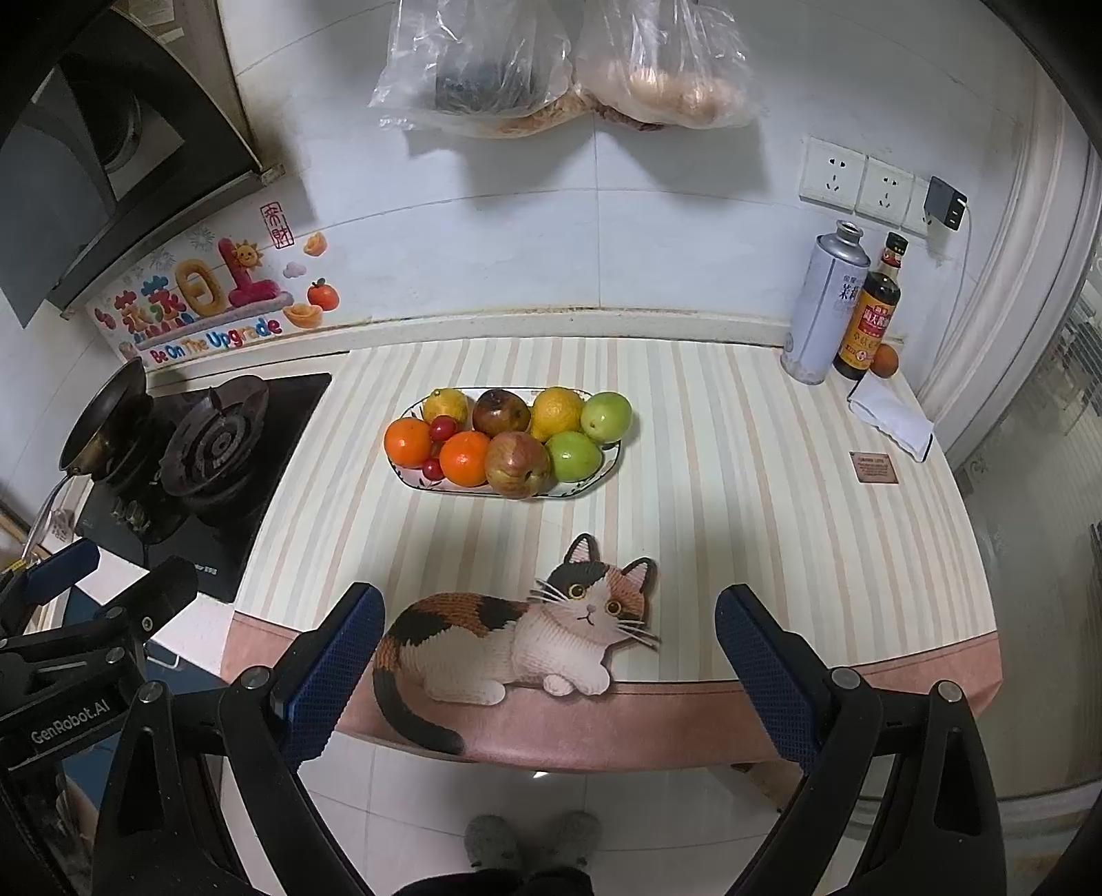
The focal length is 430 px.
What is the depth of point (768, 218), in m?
0.428
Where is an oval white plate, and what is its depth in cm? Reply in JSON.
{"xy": [564, 489], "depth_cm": 45.4}
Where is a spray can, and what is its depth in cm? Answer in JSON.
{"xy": [839, 262], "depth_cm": 38.1}
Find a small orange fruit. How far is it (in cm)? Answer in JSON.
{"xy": [465, 452], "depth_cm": 44.3}
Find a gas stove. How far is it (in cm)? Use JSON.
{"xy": [189, 489], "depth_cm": 46.9}
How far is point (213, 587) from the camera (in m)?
0.419
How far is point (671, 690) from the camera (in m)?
0.338
